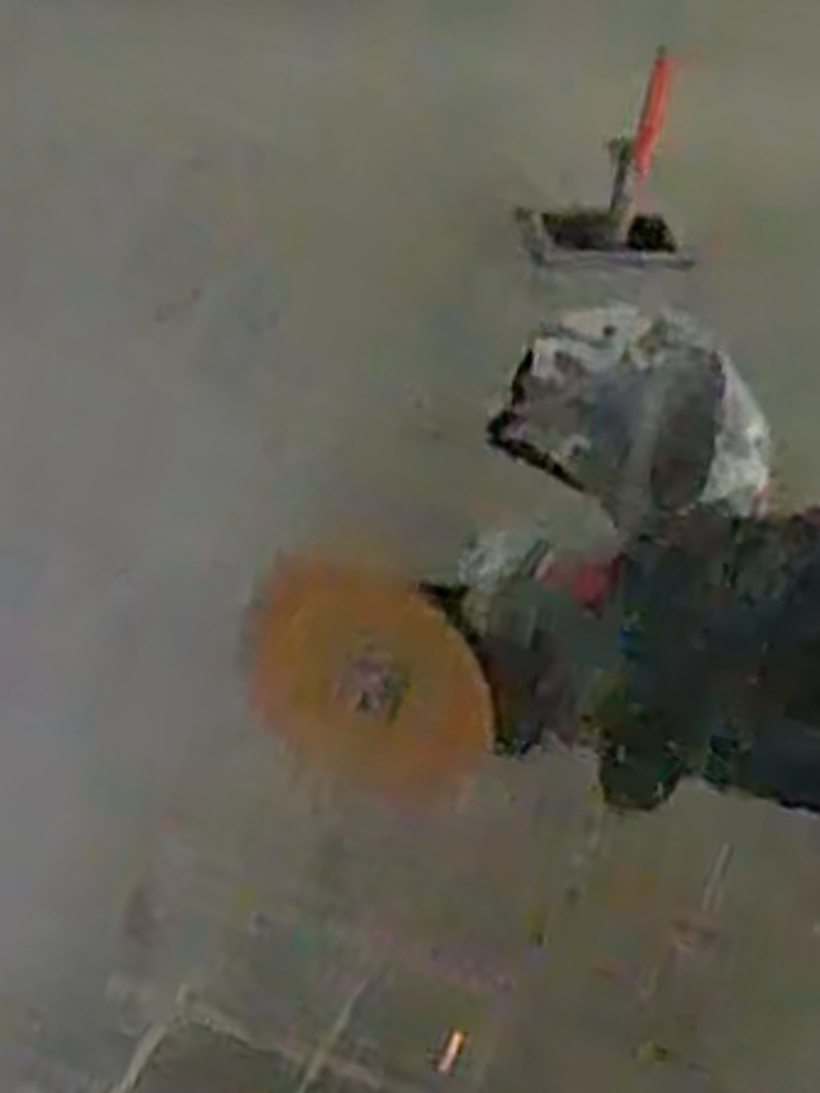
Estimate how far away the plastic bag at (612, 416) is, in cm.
100.3
